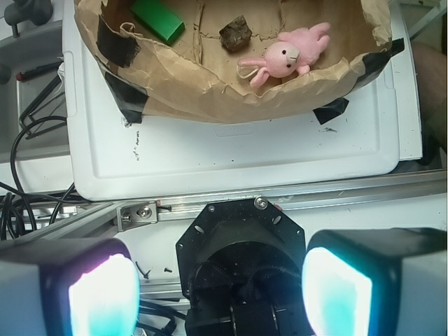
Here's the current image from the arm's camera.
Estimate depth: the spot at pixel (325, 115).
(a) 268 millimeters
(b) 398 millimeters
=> a
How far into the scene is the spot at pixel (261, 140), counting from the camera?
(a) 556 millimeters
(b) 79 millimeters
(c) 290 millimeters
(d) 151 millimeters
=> c
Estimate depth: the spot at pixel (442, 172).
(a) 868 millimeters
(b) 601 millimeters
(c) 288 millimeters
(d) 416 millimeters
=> c
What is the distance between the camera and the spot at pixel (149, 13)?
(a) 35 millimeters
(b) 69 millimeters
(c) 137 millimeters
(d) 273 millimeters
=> d
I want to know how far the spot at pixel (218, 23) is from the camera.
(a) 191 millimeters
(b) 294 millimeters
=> b
